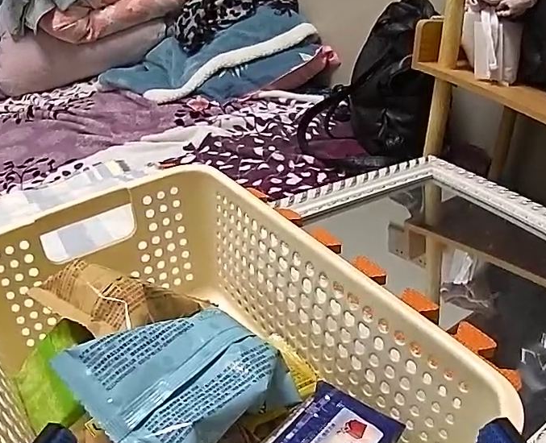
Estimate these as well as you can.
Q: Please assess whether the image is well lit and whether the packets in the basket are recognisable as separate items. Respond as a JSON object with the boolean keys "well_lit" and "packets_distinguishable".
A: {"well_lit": true, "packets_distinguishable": true}
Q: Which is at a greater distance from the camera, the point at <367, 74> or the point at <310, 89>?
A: The point at <310, 89>
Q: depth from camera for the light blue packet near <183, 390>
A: 8.2 in
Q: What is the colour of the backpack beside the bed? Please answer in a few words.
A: Black
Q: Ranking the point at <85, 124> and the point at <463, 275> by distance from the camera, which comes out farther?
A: The point at <85, 124>
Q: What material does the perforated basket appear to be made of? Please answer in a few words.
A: Moulded plastic
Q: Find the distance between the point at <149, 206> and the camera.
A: 13.9 in
